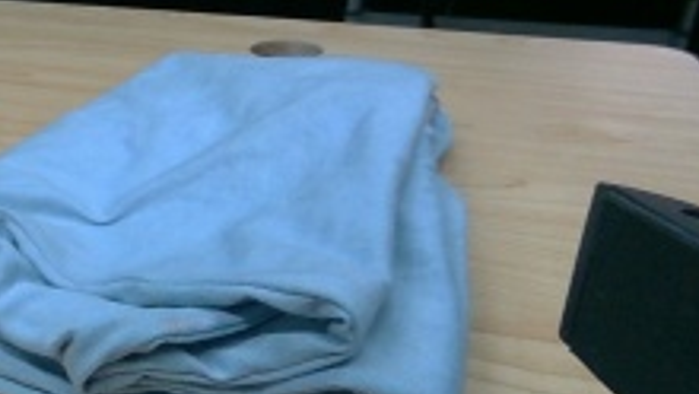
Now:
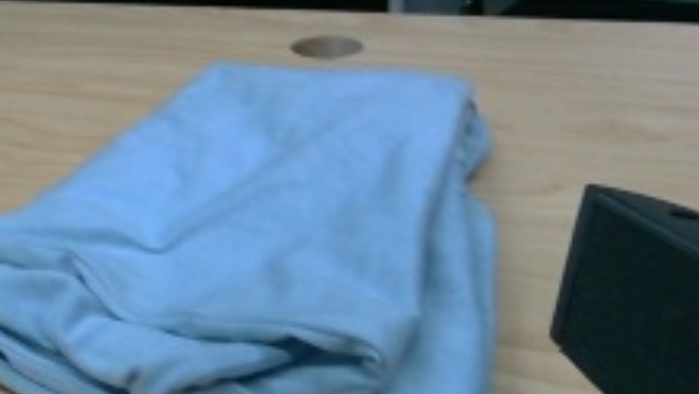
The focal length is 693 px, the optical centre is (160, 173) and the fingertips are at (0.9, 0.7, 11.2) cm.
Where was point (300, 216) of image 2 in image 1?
[259, 187]
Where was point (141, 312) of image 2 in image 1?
[80, 280]
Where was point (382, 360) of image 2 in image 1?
[352, 322]
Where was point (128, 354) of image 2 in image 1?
[62, 319]
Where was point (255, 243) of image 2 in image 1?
[210, 212]
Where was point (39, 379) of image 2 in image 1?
out of view
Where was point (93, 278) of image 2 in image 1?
[28, 240]
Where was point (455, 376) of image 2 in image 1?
[430, 348]
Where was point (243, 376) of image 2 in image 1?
[192, 342]
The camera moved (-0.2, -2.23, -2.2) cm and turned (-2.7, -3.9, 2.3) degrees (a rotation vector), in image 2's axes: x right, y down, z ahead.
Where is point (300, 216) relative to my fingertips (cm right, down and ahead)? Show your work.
In image 1: (259, 187)
Lens distortion: small
With the camera's turn undone = (259, 187) rotated by (2.7, 3.9, -2.3) degrees = (308, 149)
Parallax in y = 149 - 216 = -67 px
Pixels from centre = 149 - 173 = -24 px
Depth = (focal length * move down - pixels from centre * move ahead) / parallax = (693 * (-2.23) - (-24) * (-2.2)) / (-67) = (-1545.39 - 52.8) / (-67) = -1598.19 / (-67) = 23.9 cm
Right of the camera = (x - centre x) * depth / focal length = (300 - 160) * 23.9 / 693 = 4.8 cm
Down from the camera = (y - centre y) * depth / focal length = (216 - 173) * 23.9 / 693 = 1.5 cm
Offset = (right, down, depth) - fingertips = (4.8, 1.5, 23.9) - (0.9, 0.7, 11.2) = (3.9, 0.8, 12.7) cm
Between the fingers? no
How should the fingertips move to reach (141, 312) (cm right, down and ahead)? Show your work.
In image 1: (80, 280)
Lens distortion: small
With the camera's turn undone = (80, 280) rotated by (2.7, 3.9, -2.3) degrees = (131, 248)
Parallax in y = 248 - 312 = -64 px
Pixels from centre = 248 - 173 = 75 px
Depth = (focal length * move down - pixels from centre * move ahead) / parallax = (693 * (-2.23) - 75 * (-2.2)) / (-64) = (-1545.39 - (-165)) / (-64) = -1380.39 / (-64) = 21.6 cm
Right of the camera = (x - centre x) * depth / focal length = (141 - 160) * 21.6 / 693 = -0.6 cm
Down from the camera = (y - centre y) * depth / focal length = (312 - 173) * 21.6 / 693 = 4.3 cm
Offset = (right, down, depth) - fingertips = (-0.6, 4.3, 21.6) - (0.9, 0.7, 11.2) = (-1.5, 3.6, 10.4) cm
Between the fingers? no
